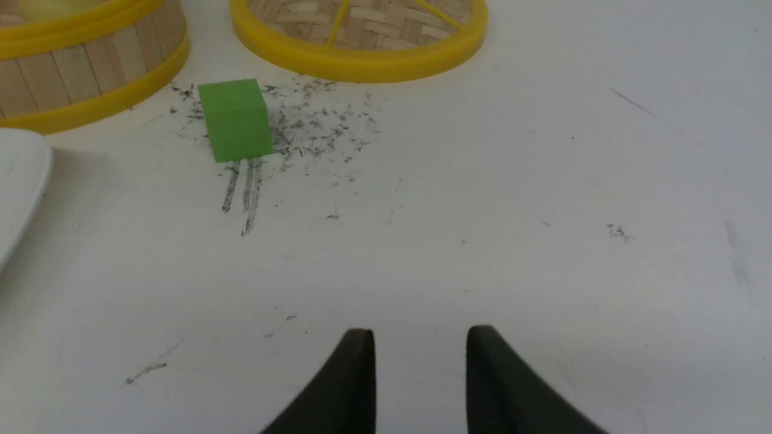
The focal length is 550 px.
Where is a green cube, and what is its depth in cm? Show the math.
Position in the image: (235, 119)
Opposite edges: (229, 81), (244, 159)
Size in pixels = √((244 - 229)² + (159 - 81)²) = 79 px
True size ≈ 4.6 cm
Distance = focal length · true size / size in pixels = 550 · 4.6 / 79 = 32.0 cm
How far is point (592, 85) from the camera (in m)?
0.42
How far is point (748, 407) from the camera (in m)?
0.23
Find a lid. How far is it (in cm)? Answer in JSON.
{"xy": [362, 36], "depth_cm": 43.4}
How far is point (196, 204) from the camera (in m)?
0.30
